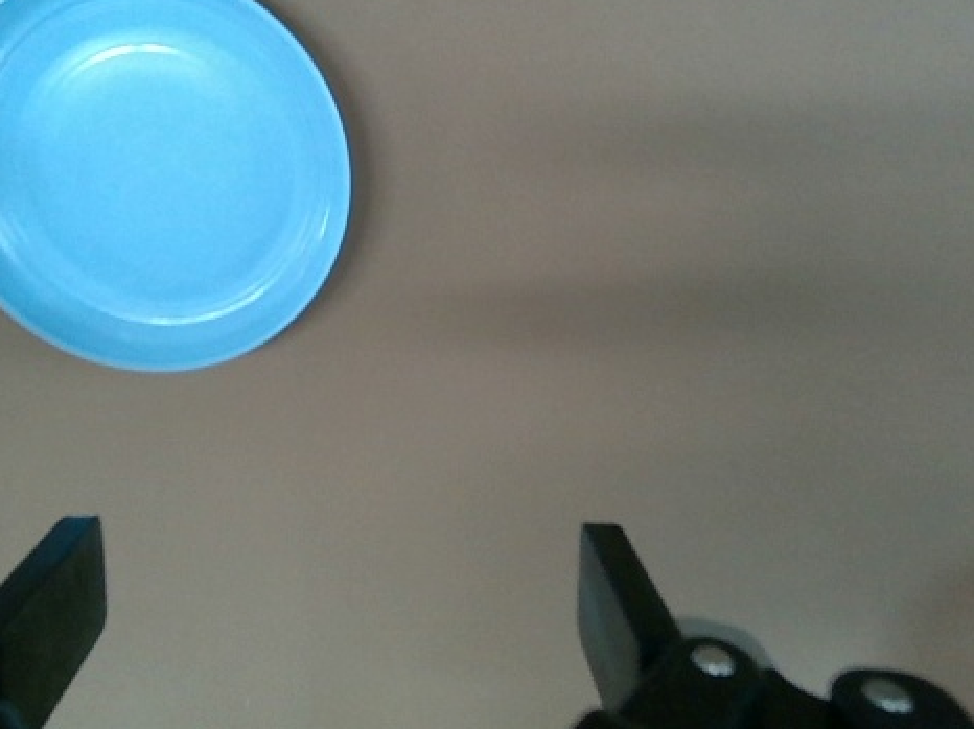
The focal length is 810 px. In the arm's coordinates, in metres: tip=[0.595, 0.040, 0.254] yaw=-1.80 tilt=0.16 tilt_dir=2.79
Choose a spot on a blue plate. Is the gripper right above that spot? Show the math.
Blue plate: at (138, 161)
Where the gripper would land: (385, 232)
Offset right in the picture ~ -0.119 m
Offset up in the picture ~ 0.038 m
Picture right, in the arm's axes = (cos(yaw), sin(yaw)) = (cos(-1.80), sin(-1.80)) = (-0.227, -0.974)
Picture up, in the arm's axes = (-sin(yaw), cos(yaw)) = (0.974, -0.227)
Move = offset right * picture right + offset up * picture up = -0.119 * (-0.227, -0.974) + 0.038 * (0.974, -0.227) = (0.064, 0.107) m
Goal = tip + move = (0.595, 0.040) + (0.064, 0.107) = (0.659, 0.147) m
Length of the move = sqrt(0.064**2 + 0.107**2) = 0.125 m
Lined up (within 0.02 m)? 0.125 >= 0.02, so no
